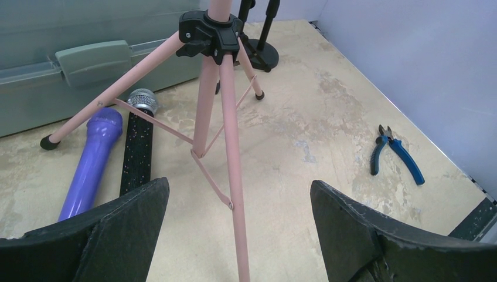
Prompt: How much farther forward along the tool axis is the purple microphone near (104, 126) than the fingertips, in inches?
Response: 7.4 inches

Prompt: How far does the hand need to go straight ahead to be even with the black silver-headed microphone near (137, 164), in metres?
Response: 0.139 metres

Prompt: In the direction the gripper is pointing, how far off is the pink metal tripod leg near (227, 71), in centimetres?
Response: 12.1 centimetres

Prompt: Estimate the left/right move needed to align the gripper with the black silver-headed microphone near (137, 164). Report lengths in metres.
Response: left by 0.158 metres

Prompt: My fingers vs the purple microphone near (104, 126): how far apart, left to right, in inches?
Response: left by 8.4 inches

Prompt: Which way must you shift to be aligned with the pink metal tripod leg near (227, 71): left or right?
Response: left

